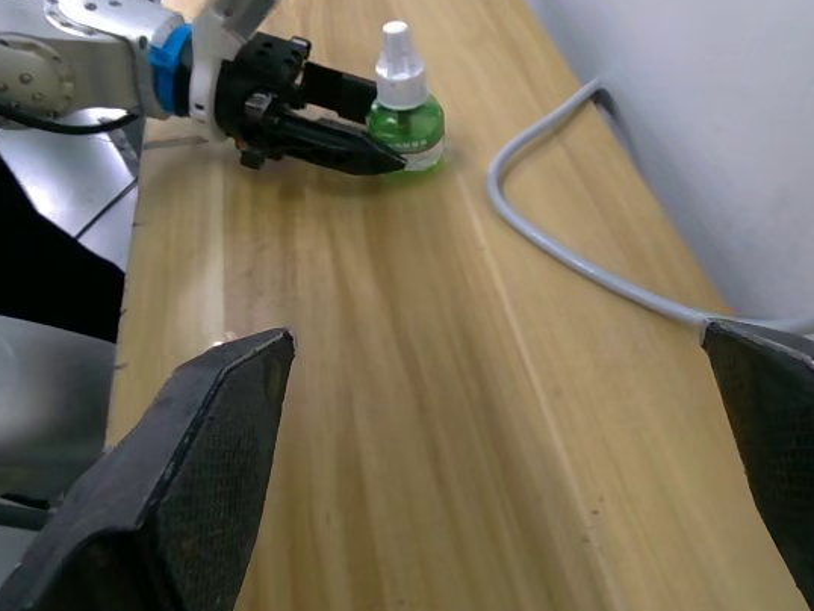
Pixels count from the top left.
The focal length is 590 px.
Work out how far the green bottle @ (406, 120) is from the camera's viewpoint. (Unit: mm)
321 mm
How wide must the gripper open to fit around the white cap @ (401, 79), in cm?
2.6 cm
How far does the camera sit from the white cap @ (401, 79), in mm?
311 mm
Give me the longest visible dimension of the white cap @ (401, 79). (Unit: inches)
1.8 in
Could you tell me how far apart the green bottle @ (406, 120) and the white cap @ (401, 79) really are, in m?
0.022 m
